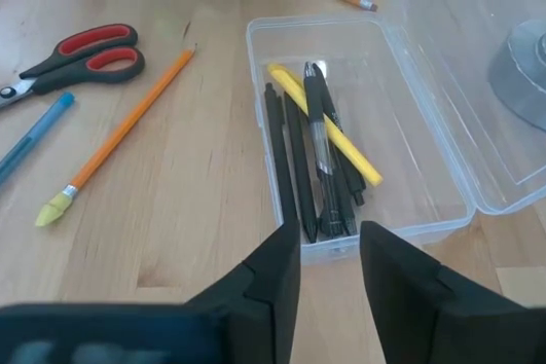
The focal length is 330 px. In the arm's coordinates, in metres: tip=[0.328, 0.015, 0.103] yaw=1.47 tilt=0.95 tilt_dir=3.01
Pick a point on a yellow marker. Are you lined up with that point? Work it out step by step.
Yellow marker: at (328, 128)
Spot straight below the gripper: (312, 318)
Gap right in the image ≈ 0.013 m
Gap up in the image ≈ 0.134 m
Image right, in the arm's axes = (cos(yaw), sin(yaw)) = (cos(1.47), sin(1.47)) = (0.101, 0.995)
Image up, in the arm's axes = (-sin(yaw), cos(yaw)) = (-0.995, 0.101)
Move = gap right * image right + gap up * image up = 0.013 * (0.101, 0.995) + 0.134 * (-0.995, 0.101) = (-0.132, 0.026) m
Target = tip + move = (0.328, 0.015) + (-0.132, 0.026) = (0.196, 0.041) m
Length of the move = sqrt((-0.132)^2 + 0.026^2) = 0.135 m
Lined up (within 0.02 m)? 0.135 >= 0.02, so no
